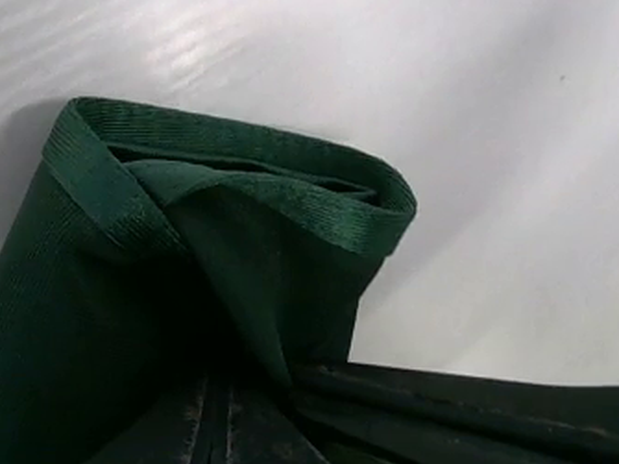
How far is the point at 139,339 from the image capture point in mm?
116

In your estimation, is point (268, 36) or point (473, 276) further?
point (473, 276)

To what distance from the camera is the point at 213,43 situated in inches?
5.29

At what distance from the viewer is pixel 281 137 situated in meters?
0.14

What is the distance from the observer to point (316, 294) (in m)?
0.13

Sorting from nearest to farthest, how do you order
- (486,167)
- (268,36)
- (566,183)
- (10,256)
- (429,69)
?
(10,256) → (268,36) → (429,69) → (486,167) → (566,183)

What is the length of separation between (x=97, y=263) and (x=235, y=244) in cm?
2.2

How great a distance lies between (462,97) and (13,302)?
4.86 inches

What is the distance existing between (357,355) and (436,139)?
0.194 ft

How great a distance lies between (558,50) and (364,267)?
114mm

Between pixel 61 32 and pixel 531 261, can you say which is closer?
pixel 61 32

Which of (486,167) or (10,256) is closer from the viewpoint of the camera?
(10,256)

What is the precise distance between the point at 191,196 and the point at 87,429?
42mm

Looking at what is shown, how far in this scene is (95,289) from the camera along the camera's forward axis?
4.33 inches

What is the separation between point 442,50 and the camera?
178 millimetres

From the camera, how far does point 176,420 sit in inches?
3.88

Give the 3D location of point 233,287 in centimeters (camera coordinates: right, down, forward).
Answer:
(-1.2, 0.9, 11.6)

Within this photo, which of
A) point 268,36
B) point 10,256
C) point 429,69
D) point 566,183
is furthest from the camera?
point 566,183

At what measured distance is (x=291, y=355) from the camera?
129 mm

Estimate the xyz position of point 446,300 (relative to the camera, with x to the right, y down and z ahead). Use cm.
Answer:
(3.9, 2.0, 21.1)

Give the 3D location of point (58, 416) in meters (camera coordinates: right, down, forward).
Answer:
(-0.041, 0.030, 0.113)

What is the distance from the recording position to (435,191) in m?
0.19

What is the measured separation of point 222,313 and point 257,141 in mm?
36
